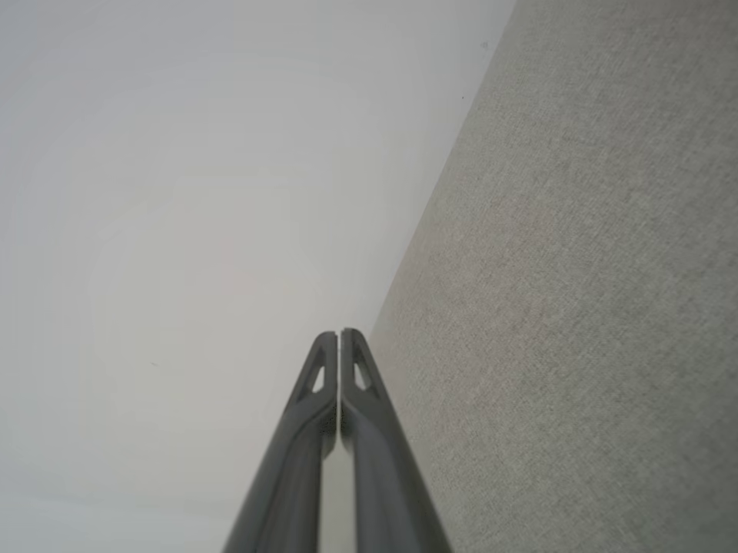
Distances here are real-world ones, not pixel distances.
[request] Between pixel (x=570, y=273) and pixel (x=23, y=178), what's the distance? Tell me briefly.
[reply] Somewhere around 608 mm.
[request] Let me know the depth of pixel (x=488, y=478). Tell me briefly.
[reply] That's 212 mm.
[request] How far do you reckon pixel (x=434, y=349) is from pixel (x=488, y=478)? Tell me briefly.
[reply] approx 100 mm
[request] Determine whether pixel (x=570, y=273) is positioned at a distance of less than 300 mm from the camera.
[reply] Yes.
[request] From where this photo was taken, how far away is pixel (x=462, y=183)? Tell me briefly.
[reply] I'd estimate 331 mm.
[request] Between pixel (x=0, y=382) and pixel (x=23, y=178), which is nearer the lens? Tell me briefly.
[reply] Pixel (x=23, y=178) is nearer.
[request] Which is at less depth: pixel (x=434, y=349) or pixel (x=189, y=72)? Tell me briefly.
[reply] That would be pixel (x=434, y=349).
